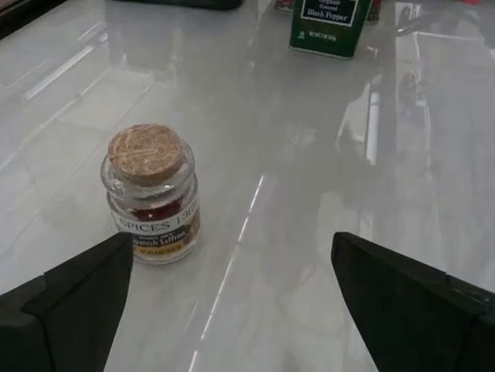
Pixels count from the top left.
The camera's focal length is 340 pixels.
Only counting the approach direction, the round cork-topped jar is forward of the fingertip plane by 2.4 centimetres.
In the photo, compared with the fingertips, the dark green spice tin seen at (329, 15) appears higher.
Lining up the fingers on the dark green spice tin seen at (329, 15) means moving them 9.4 centimetres to the right and 9.4 centimetres up.
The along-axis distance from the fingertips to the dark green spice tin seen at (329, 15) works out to 21.5 centimetres.
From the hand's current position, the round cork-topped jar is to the left.
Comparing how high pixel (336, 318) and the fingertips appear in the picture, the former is lower.
